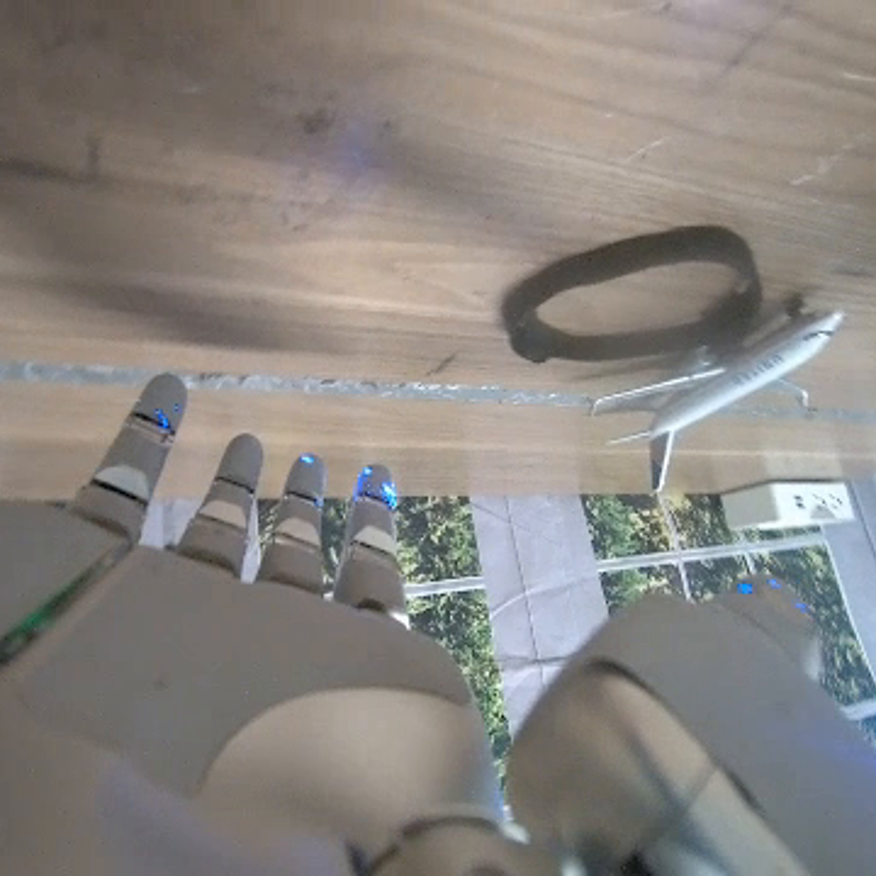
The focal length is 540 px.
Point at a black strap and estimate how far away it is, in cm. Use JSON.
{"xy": [699, 242], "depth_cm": 18.7}
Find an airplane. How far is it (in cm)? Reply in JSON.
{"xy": [716, 380], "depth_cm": 27.1}
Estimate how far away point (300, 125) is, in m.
0.13
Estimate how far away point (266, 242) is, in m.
0.17
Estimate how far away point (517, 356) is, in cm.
26.3
